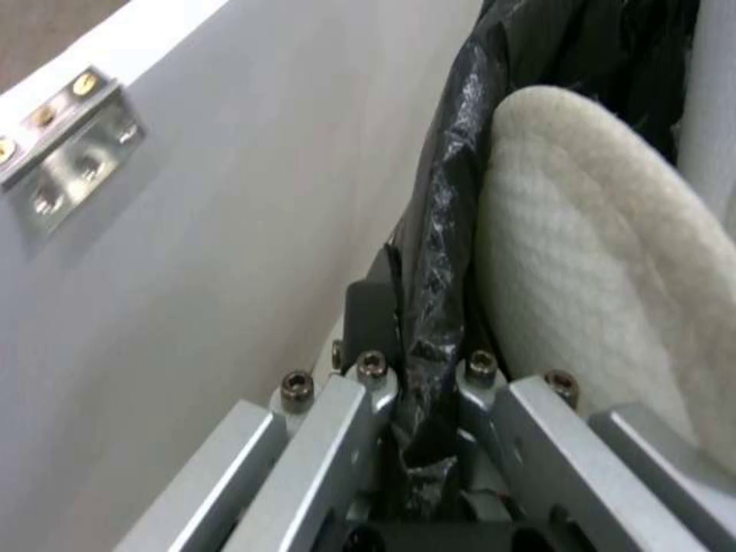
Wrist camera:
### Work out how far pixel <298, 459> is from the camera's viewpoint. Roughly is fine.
7 cm.

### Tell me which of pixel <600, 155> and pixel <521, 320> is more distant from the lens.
Pixel <521, 320>.

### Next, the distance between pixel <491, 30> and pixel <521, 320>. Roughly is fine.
7 cm.

